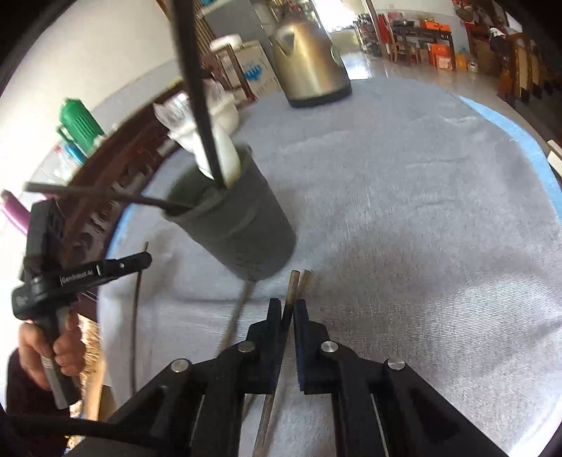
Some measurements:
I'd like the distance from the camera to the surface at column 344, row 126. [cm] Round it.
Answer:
30 cm
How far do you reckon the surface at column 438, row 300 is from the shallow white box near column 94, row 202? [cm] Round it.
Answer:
Not in the image
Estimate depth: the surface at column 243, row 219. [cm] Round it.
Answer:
15 cm
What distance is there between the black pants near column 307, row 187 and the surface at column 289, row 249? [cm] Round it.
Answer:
Not in the image
